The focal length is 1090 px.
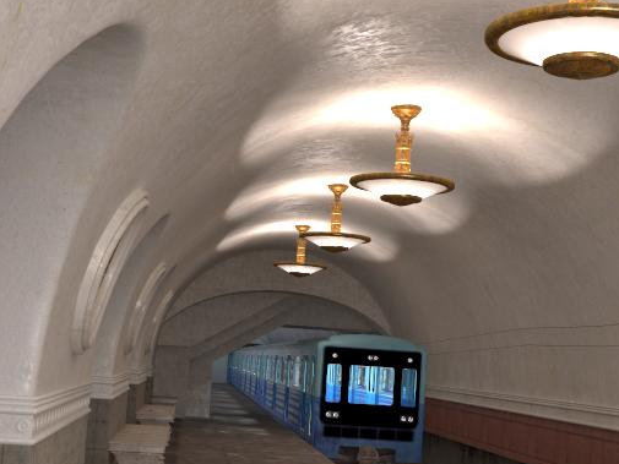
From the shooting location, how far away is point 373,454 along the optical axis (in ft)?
68.1

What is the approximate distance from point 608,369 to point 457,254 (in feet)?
14.1

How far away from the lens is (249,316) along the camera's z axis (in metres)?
25.8

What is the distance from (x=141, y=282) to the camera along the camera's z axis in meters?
12.2

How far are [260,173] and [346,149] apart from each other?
41.3 inches

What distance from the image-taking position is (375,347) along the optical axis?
827 inches

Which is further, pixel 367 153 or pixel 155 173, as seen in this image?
pixel 367 153

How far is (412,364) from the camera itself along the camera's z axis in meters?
21.0

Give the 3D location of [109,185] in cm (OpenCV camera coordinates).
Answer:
(-115, -27, 626)

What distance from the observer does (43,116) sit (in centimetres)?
535

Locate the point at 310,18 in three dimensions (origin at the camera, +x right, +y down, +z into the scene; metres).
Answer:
(0.01, -1.33, 6.84)

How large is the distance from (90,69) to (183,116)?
1957mm

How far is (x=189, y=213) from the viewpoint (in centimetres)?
1203

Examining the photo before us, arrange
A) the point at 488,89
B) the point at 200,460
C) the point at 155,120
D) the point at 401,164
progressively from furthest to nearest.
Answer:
the point at 200,460, the point at 401,164, the point at 488,89, the point at 155,120

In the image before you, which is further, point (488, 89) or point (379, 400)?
point (379, 400)

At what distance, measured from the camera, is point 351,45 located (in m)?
8.04

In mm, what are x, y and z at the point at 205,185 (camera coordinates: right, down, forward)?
(-1056, -469, 11010)

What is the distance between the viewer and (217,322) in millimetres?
25274

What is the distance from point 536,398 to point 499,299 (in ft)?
5.36

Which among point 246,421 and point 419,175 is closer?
point 419,175

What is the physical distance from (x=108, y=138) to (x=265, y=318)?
20846 millimetres

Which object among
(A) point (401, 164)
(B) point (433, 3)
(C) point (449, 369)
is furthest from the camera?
(C) point (449, 369)

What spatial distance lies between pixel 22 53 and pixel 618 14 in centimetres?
305
